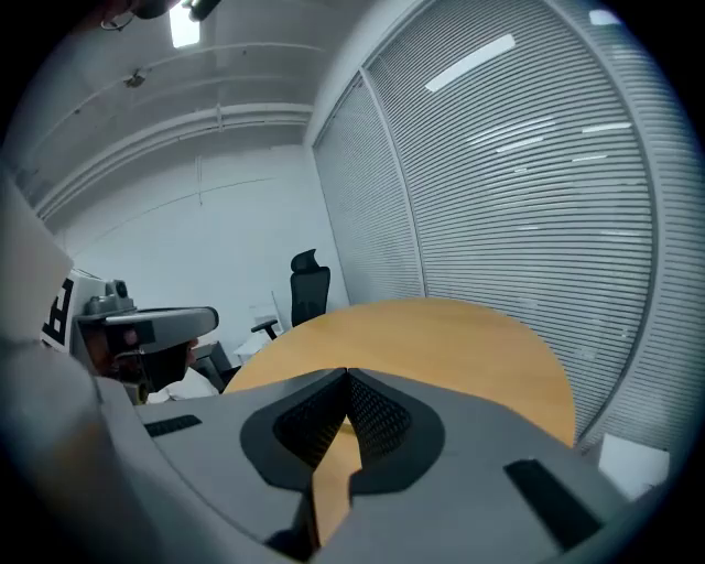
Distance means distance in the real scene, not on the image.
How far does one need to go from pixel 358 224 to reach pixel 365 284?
0.49 metres

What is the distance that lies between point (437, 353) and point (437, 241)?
0.54 metres

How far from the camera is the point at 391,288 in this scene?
3.679 feet

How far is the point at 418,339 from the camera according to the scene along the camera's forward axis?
1.520 feet

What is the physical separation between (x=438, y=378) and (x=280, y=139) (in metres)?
2.25

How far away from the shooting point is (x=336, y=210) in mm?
1414

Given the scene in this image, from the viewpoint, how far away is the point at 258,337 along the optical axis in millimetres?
1347

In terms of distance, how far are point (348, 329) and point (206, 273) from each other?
1.49 m

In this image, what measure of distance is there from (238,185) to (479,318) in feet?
6.62

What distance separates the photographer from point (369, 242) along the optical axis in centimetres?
116.9

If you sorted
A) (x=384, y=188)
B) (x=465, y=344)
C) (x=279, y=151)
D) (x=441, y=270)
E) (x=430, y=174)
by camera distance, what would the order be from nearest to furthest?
(x=465, y=344) < (x=430, y=174) < (x=441, y=270) < (x=384, y=188) < (x=279, y=151)

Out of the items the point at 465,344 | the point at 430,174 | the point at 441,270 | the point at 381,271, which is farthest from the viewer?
the point at 381,271

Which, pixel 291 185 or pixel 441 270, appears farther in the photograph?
pixel 291 185

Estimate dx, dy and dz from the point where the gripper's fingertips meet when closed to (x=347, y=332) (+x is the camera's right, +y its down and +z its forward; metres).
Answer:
(-0.016, 0.137, 0.533)

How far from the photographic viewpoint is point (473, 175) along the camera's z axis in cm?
47.9

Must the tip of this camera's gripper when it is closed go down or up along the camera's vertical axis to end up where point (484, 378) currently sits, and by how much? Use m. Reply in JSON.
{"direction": "down", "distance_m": 0.134}

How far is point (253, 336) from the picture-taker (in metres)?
1.39

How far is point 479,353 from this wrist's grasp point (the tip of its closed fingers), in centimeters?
39.3

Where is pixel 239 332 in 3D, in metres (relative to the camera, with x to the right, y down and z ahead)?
(-1.096, 0.466, 1.390)

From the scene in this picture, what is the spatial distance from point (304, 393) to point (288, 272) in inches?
62.44

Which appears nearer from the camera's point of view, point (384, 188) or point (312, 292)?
point (384, 188)

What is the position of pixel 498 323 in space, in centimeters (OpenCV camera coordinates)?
(43.7, 11.9, 40.2)

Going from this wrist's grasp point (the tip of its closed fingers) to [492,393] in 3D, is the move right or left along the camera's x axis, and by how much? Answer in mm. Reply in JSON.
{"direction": "right", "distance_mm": 258}

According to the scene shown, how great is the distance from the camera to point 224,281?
1.31 meters

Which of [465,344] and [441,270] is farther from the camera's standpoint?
[441,270]

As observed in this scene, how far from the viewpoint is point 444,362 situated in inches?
13.25

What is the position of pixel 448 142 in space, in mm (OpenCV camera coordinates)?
(383, -567, 494)
